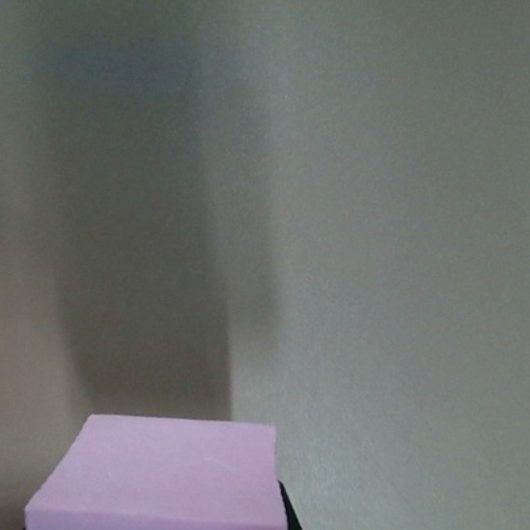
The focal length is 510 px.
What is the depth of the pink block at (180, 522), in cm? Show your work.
Physical span ≈ 5.9 cm
Edges: (26, 522), (286, 522)
Span in the image = 286 - 26 = 260 px
Distance = focal length · physical span / span in the image = 510 · 5.9 / 260 = 11.6 cm
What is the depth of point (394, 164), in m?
0.230
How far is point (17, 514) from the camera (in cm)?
24.8
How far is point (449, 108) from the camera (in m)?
0.227
